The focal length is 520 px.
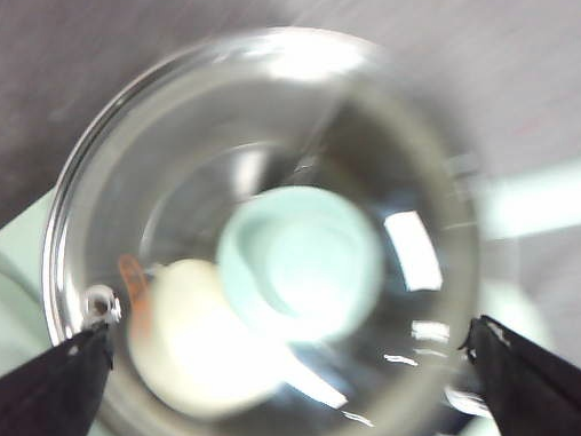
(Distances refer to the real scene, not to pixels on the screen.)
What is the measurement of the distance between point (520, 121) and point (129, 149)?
285 mm

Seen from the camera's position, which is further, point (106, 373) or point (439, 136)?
point (439, 136)

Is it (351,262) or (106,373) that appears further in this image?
(351,262)

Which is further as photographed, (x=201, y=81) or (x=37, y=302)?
(x=37, y=302)

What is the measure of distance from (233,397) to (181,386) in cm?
1.9

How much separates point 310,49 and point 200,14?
0.17m

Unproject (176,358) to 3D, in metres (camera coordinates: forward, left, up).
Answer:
(0.184, 0.040, -0.050)

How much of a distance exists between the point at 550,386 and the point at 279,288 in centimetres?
7.3

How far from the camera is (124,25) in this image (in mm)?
313

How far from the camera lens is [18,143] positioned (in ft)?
0.99

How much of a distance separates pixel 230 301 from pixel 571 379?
9.7cm

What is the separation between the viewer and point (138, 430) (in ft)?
0.56

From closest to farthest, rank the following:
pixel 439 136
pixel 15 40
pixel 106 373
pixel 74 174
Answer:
pixel 106 373, pixel 74 174, pixel 439 136, pixel 15 40

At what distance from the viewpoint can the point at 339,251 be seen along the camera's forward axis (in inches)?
5.62

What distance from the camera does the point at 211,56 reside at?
17.3cm

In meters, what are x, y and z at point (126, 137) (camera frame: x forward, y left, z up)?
(0.175, 0.055, 0.027)

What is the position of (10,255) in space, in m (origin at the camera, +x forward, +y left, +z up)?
(0.243, 0.130, -0.017)

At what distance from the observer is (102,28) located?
0.31m

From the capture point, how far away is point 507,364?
10.3 cm

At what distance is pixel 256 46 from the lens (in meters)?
0.17

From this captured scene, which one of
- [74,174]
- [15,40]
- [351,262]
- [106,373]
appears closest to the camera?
[106,373]

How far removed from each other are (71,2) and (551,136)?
32.5 centimetres

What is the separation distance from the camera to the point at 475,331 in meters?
0.12
